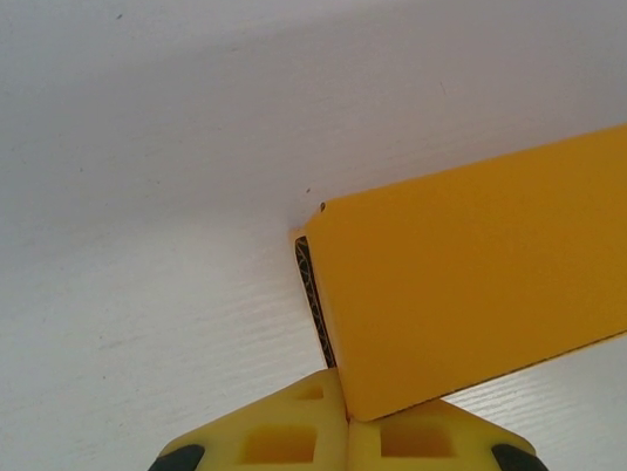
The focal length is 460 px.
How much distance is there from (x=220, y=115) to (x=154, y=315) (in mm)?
84

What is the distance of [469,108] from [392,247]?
139mm

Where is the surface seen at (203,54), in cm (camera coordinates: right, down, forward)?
(-4.4, -7.2, 18.2)

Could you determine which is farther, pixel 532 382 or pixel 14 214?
pixel 532 382

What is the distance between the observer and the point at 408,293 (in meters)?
0.077

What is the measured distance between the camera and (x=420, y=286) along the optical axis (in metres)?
0.077

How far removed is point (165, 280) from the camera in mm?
184

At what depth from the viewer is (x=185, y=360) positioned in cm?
18.6

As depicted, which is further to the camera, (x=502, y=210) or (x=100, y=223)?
(x=100, y=223)

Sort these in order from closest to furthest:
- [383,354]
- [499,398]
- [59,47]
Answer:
[383,354]
[59,47]
[499,398]

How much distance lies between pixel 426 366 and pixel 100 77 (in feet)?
0.549

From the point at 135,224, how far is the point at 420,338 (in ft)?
0.458

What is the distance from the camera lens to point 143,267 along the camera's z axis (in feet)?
0.601

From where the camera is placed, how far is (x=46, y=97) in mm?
177

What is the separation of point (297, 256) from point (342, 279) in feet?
0.365

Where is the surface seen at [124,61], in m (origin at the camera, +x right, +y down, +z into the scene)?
(-0.074, -0.068, 0.180)

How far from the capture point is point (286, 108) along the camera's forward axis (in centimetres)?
18.6

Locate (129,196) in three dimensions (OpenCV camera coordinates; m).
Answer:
(-0.072, -0.015, 0.182)

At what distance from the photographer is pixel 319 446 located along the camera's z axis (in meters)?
0.065

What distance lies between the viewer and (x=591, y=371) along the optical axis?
0.203m

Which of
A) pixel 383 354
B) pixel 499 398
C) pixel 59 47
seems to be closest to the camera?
pixel 383 354

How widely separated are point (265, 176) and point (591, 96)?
0.491 feet

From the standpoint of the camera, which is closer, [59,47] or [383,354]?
[383,354]
